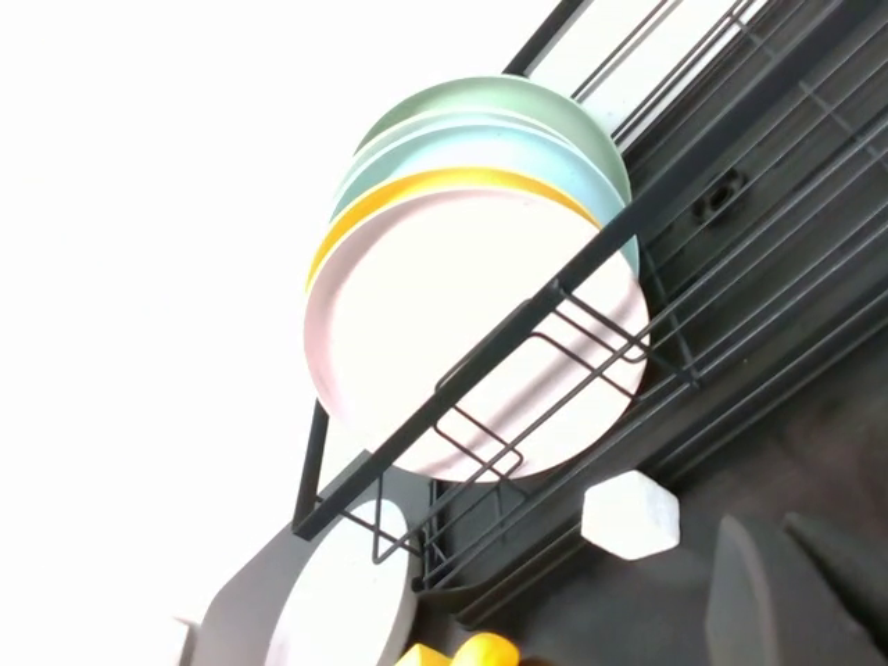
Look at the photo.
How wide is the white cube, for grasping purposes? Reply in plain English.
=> 4.9 centimeters or so.
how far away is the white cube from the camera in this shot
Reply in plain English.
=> Approximately 41.7 centimeters.
